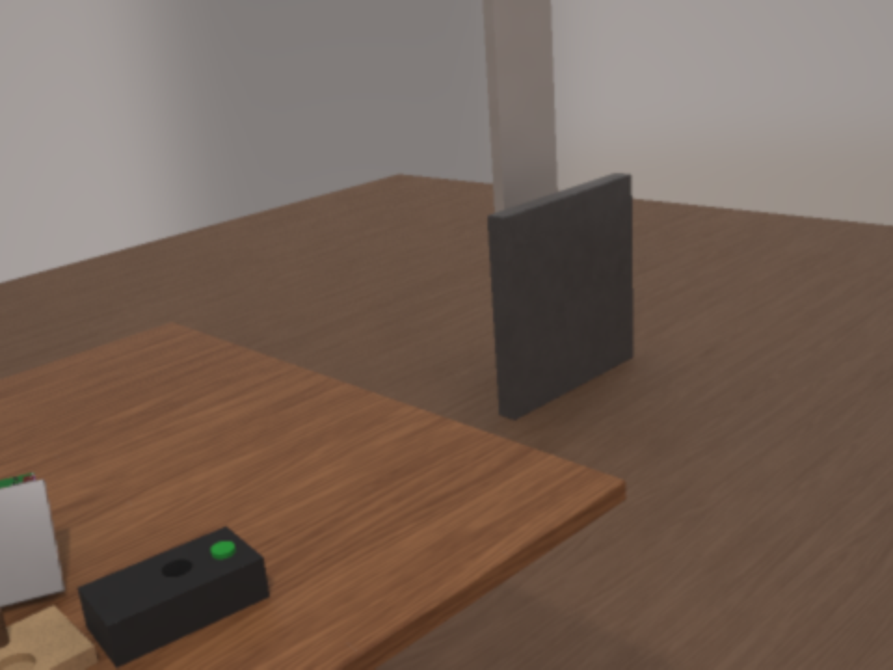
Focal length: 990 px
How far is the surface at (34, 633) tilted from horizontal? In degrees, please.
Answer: 0
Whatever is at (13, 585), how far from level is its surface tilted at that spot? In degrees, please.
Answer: 55
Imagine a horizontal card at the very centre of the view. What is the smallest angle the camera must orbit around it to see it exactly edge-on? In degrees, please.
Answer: 20
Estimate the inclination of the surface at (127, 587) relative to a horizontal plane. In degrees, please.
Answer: 0
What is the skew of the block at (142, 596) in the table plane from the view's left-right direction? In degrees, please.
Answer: 39
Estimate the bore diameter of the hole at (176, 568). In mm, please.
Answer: 34
